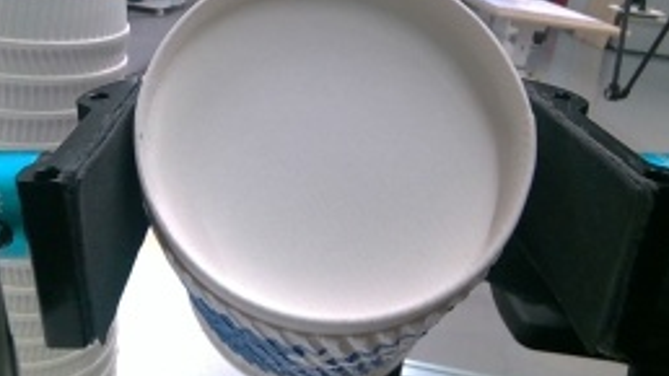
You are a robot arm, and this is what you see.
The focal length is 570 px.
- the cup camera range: 4 inches
